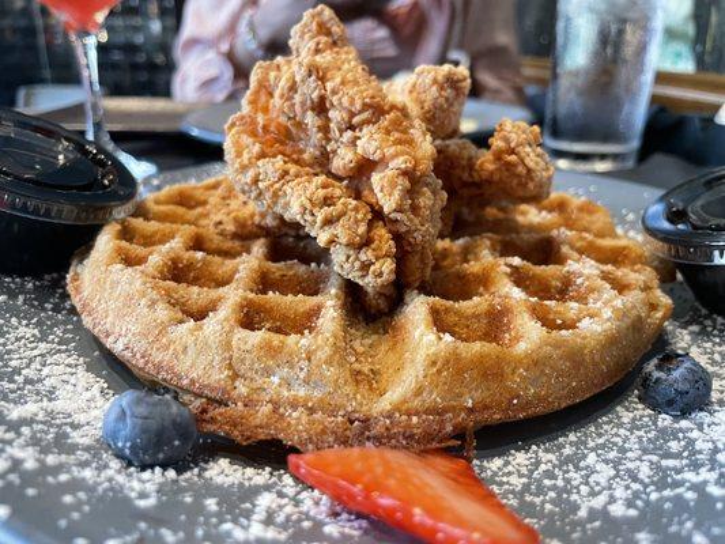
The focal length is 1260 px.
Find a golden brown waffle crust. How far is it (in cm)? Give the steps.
Pixel: (386, 355)
Opposite edges: (85, 323), (656, 335)
Apparent size = √((656 - 85)² + (335 - 323)²) = 571 px
True size ≈ 15.6 cm
Depth = focal length × true size / apparent size = 1260 × 15.6 / 571 = 34.4 cm
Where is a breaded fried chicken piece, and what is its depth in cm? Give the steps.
Pixel: (339, 158)
Opposite edges: (279, 57), (415, 286)
Apparent size = √((415 - 279)² + (286 - 57)²) = 266 px
True size ≈ 7.5 cm
Depth = focal length × true size / apparent size = 1260 × 7.5 / 266 = 35.5 cm
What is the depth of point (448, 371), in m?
0.332
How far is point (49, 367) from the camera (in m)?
0.363
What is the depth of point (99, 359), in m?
0.373
